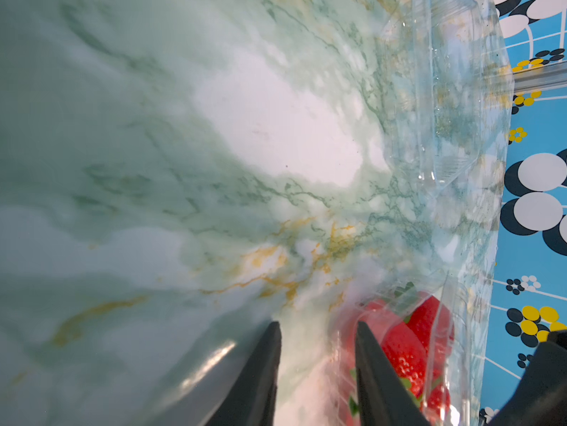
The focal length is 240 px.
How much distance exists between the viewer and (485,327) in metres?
0.43

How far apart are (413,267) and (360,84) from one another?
142 millimetres

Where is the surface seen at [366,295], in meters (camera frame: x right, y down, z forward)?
(0.052, 0.048, 0.145)

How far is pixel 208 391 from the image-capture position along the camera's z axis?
8.8 cm

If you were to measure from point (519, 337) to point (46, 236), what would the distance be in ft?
2.48

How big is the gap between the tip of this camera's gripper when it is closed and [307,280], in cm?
2.2

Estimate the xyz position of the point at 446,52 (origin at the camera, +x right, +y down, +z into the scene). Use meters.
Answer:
(0.141, -0.130, 0.184)

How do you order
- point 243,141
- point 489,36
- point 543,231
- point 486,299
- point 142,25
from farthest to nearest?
point 543,231 → point 486,299 → point 489,36 → point 243,141 → point 142,25

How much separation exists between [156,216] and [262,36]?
67 mm

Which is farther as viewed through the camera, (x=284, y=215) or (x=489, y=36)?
(x=489, y=36)

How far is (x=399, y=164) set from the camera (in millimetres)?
153

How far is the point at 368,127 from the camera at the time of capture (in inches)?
4.98

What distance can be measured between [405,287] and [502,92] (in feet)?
1.34

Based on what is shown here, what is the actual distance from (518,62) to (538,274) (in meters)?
0.43

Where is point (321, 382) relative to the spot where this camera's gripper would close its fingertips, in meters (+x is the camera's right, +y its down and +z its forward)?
(0.008, 0.037, 0.030)

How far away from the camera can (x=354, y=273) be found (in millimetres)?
134

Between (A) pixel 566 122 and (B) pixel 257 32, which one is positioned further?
(A) pixel 566 122

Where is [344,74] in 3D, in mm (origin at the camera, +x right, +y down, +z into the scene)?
(30, -63, 110)

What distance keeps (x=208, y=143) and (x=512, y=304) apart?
2.339ft

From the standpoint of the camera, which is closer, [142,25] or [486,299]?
[142,25]

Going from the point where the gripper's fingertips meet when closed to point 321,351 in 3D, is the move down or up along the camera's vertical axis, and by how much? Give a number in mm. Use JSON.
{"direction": "down", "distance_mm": 20}

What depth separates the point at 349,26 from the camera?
0.11m

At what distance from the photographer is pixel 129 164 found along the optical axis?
68 mm

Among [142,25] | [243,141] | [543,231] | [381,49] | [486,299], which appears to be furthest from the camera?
[543,231]

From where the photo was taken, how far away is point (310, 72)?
0.10 meters

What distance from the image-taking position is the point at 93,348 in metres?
0.07

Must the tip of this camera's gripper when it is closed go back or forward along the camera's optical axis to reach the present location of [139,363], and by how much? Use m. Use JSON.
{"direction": "back", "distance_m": 0.020}
